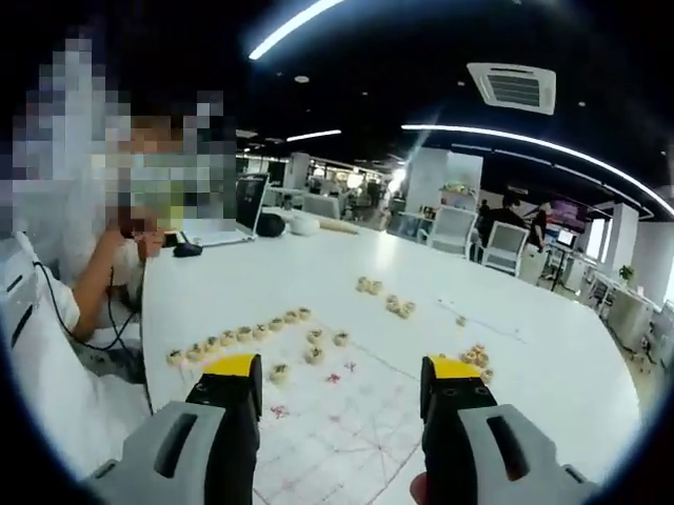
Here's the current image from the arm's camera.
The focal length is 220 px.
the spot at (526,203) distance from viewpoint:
147.7 in
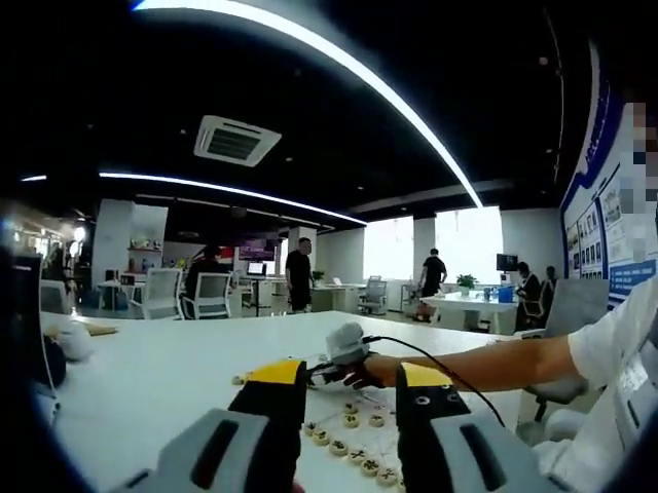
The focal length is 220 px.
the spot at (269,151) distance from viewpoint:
106.0 in
